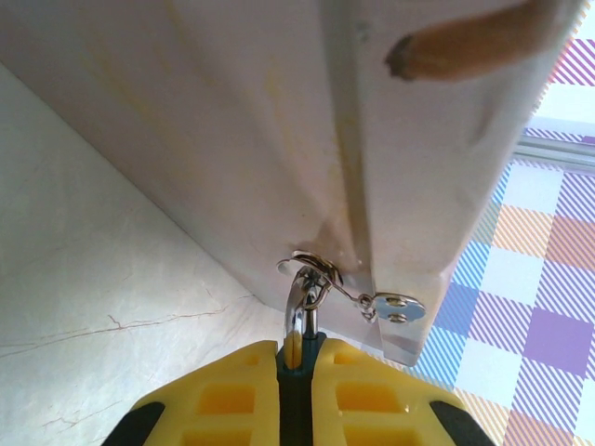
The range from the camera to point (284,289) is 151 mm.
Point (390,24) has a depth from the camera of 37 mm.
The depth of point (296,389) is 74 mm.
The depth of point (217,339) is 171 mm.
In camera coordinates, point (363,51) has a depth of 41 mm.
Point (145,250) and point (296,389) are 67 mm apart.
The camera is separated from point (145,250) by 115 mm.
